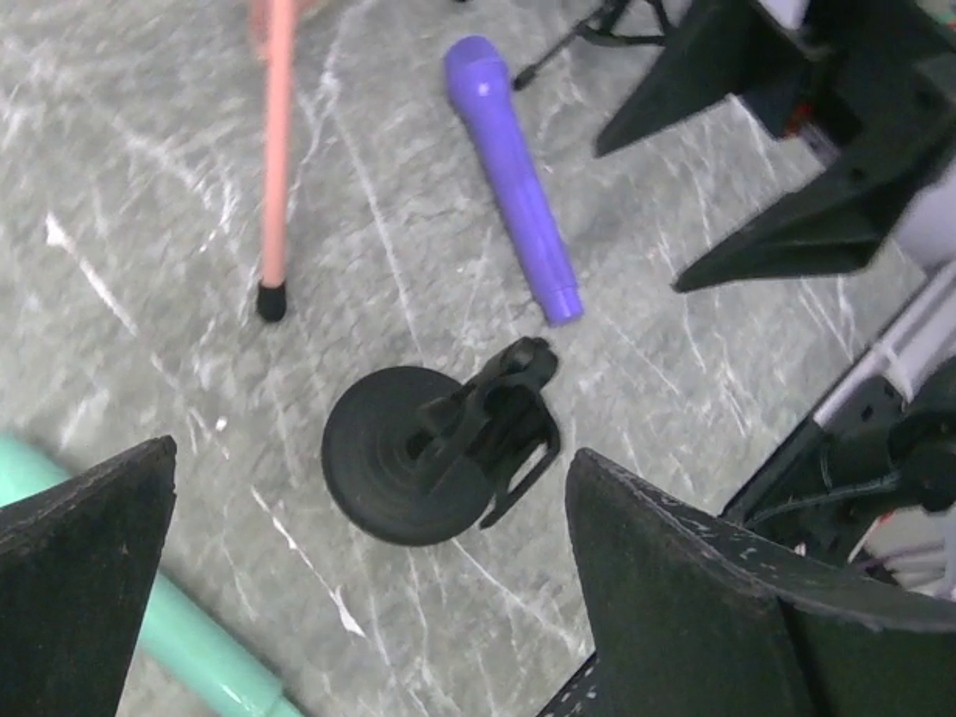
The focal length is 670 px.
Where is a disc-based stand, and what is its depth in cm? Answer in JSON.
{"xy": [478, 433], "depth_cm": 25.7}
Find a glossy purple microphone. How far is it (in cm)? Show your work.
Position in the image: (478, 84)
Endpoints: (464, 38), (556, 324)
Size in pixels = sqrt((556 - 464)**2 + (324 - 38)**2) = 300 px
Real size ~ 23.2 cm
Distance from the camera = focal length * real size / size in pixels = 670 * 23.2 / 300 = 51.8 cm
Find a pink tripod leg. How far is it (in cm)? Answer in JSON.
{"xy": [273, 301], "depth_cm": 42.4}
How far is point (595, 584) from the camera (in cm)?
12.6
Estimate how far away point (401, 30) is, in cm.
55.2
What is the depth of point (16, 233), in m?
0.417
